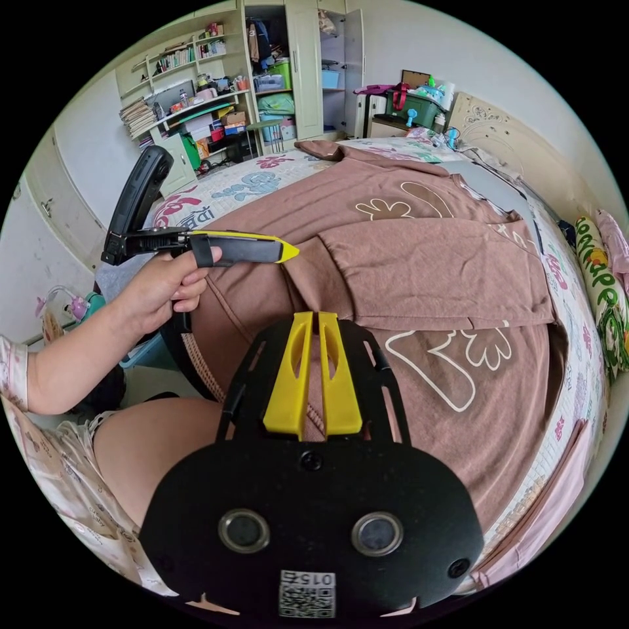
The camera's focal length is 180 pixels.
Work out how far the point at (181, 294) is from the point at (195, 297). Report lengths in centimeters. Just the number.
3.9
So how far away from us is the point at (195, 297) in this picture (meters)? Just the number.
0.403
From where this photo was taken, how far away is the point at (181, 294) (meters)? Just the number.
0.373
